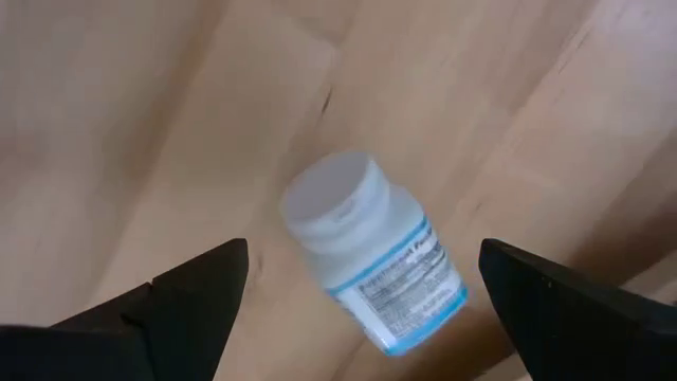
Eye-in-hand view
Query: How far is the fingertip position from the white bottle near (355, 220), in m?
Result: 0.012 metres
